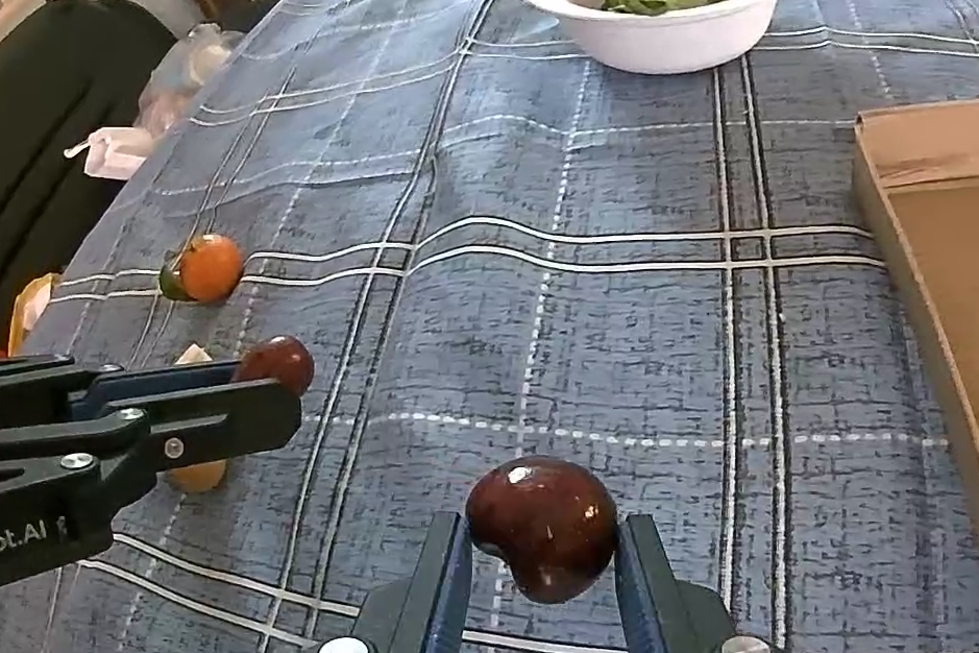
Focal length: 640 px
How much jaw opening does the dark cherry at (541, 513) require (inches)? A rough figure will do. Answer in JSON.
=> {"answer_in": 1}
